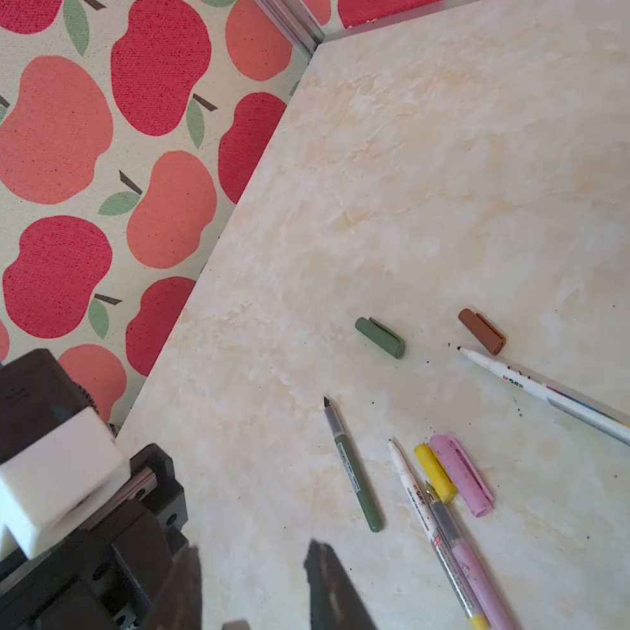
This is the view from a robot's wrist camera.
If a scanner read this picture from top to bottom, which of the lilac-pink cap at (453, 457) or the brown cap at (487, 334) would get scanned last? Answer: the lilac-pink cap
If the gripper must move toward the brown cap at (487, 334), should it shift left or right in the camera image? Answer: right
